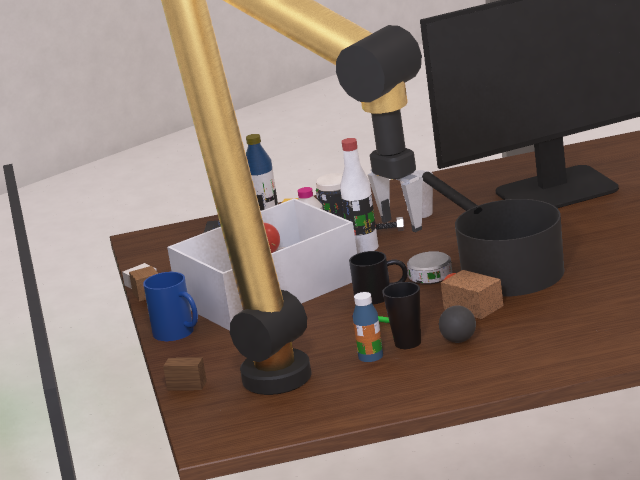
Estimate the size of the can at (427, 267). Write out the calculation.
Physical span ≈ 8.4 cm
Opposite edges: (408, 271), (451, 264)
Span in the image = √((451 − 408)² + (271 − 264)²) = 44 px
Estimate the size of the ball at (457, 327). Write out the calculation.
Physical span ≈ 6.4 cm
Opposite edges: (457, 306), (457, 342)
Span in the image = 342 − 306 = 36 px
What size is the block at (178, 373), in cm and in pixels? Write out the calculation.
Physical span ≈ 7.0 cm
Opposite edges: (165, 374), (204, 373)
Span in the image = √((204 − 165)² + (374 − 373)²) = 39 px
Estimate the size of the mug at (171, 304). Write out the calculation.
Physical span ≈ 13.3 cm
Opposite edges: (165, 272), (178, 339)
Span in the image = √((178 − 165)² + (339 − 272)²) = 68 px
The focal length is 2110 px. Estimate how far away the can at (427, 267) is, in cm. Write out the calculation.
Distance = focal length × physical span ÷ span in the image = 2110 × 8.4 ÷ 44 = 402.8 cm
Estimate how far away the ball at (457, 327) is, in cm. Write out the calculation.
Distance = focal length × physical span ÷ span in the image = 2110 × 6.4 ÷ 36 = 375.1 cm
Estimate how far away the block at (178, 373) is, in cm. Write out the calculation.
Distance = focal length × physical span ÷ span in the image = 2110 × 7.0 ÷ 39 = 378.7 cm
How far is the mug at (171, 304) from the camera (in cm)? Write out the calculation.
Distance = focal length × physical span ÷ span in the image = 2110 × 13.3 ÷ 68 = 412.7 cm
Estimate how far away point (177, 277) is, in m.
3.968
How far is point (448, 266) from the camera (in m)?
4.026
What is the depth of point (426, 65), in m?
4.168
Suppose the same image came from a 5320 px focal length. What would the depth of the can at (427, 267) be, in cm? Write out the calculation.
Distance = focal length × physical span ÷ span in the image = 5320 × 8.4 ÷ 44 = 1015.6 cm
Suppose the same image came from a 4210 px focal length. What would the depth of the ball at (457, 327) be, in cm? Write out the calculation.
Distance = focal length × physical span ÷ span in the image = 4210 × 6.4 ÷ 36 = 748.4 cm
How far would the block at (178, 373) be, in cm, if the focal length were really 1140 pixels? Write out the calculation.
Distance = focal length × physical span ÷ span in the image = 1140 × 7.0 ÷ 39 = 204.6 cm
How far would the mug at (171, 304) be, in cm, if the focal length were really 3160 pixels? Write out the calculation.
Distance = focal length × physical span ÷ span in the image = 3160 × 13.3 ÷ 68 = 618.1 cm
